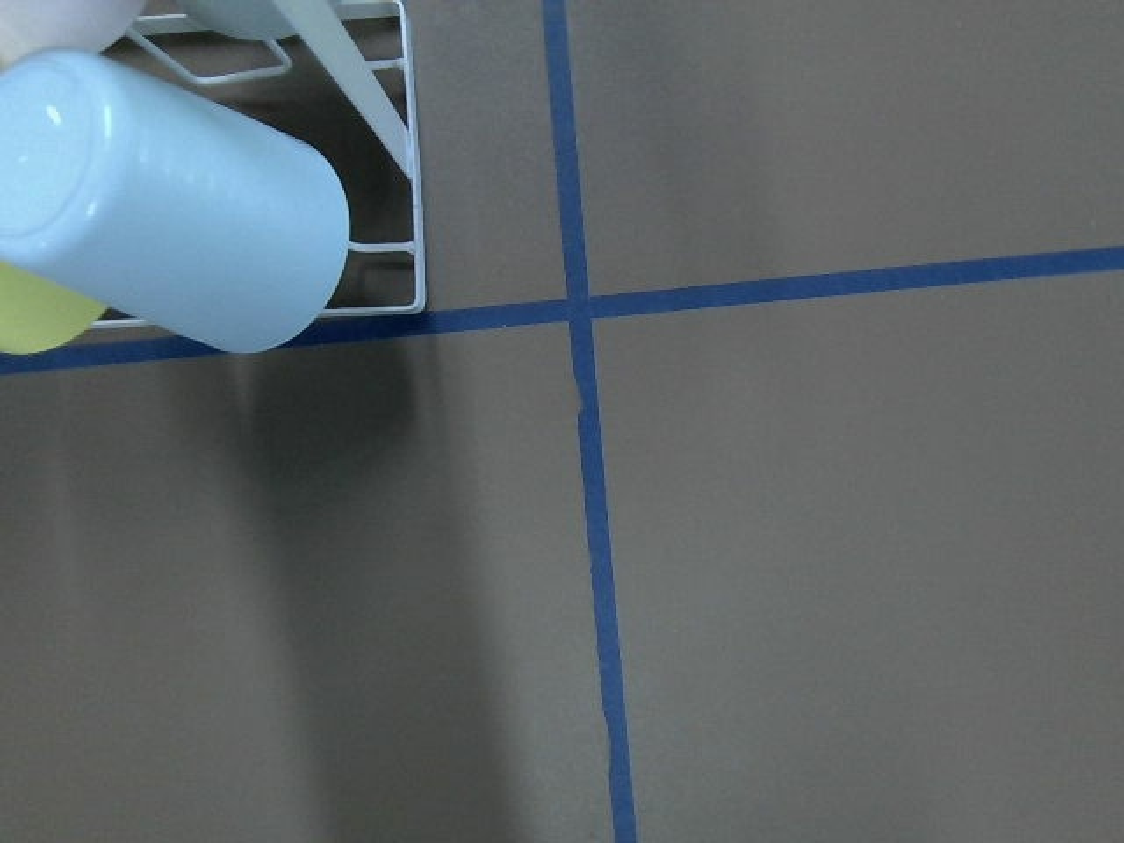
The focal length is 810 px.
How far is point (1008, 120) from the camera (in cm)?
34.8
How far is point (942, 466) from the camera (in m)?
0.35
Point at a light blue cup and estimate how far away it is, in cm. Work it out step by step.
Pixel: (178, 204)
Endpoints: (116, 310), (201, 98)
Size in the image = sqrt((201 - 116)^2 + (310 - 98)^2) = 228 px
Physical size ≈ 6.3 cm
Depth = focal length * physical size / size in the image = 810 * 6.3 / 228 = 22.4 cm
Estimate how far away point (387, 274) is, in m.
0.35
